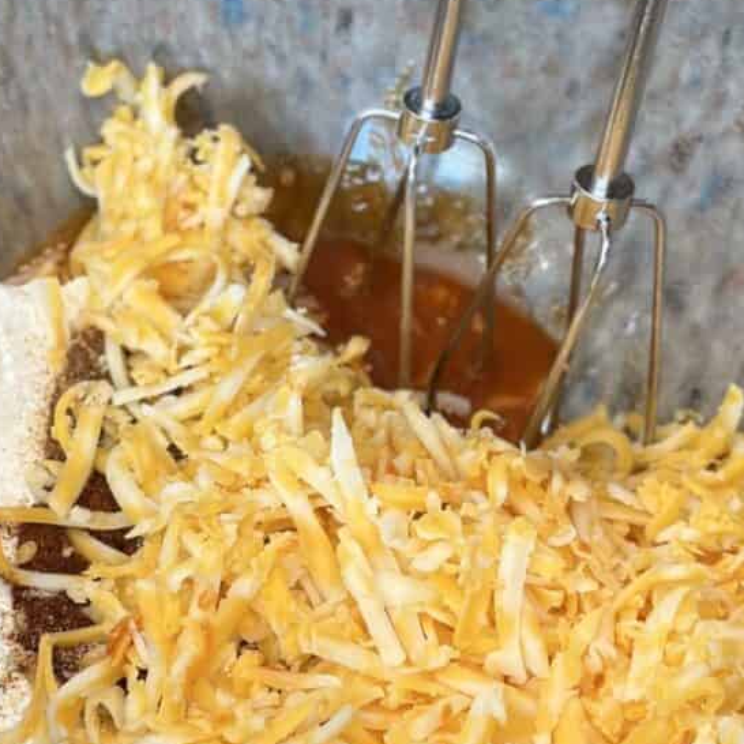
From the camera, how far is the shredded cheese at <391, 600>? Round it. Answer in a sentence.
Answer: Its depth is about 47 centimetres.
